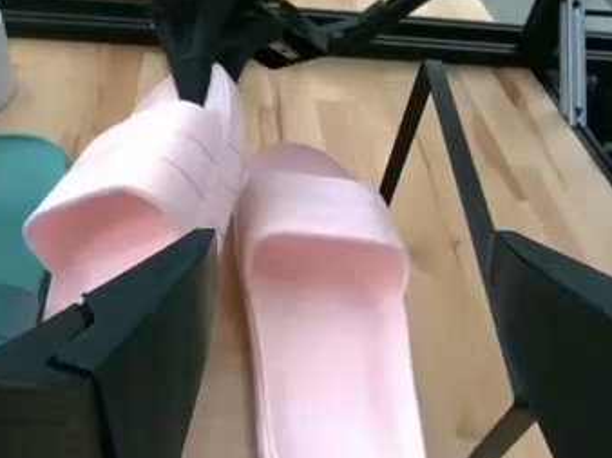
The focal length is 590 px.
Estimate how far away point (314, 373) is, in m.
0.313
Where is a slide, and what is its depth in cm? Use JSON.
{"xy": [323, 252], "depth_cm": 35.0}
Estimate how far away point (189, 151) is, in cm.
30.8
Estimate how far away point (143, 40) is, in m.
0.673
